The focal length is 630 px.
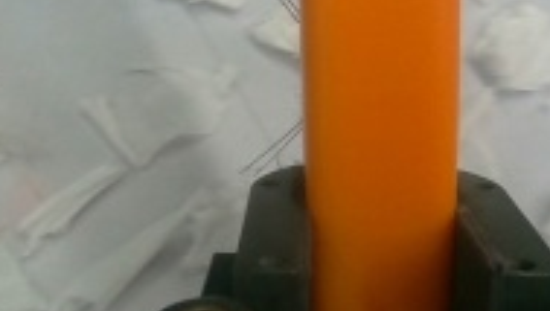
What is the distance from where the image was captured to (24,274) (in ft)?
0.709

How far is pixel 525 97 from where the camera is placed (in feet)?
0.886

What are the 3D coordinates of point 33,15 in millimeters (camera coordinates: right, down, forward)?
(-101, -58, 275)

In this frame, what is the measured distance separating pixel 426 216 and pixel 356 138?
1.5cm

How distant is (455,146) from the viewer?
0.286 ft

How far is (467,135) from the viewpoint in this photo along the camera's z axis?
25.8 centimetres

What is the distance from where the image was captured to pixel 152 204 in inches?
9.19

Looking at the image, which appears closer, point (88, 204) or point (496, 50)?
point (88, 204)

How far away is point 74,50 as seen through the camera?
0.878 feet

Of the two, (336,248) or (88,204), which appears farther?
(88,204)

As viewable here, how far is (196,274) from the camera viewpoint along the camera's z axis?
219 mm

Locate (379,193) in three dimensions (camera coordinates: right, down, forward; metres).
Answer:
(0.015, 0.005, 0.087)

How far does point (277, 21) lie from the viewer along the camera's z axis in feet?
0.921

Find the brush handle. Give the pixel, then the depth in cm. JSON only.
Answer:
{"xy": [379, 111], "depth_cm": 8.5}

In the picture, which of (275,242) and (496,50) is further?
(496,50)

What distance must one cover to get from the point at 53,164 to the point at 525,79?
0.647 feet

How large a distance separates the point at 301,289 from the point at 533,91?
0.229 metres

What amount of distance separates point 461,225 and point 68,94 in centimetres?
20.3
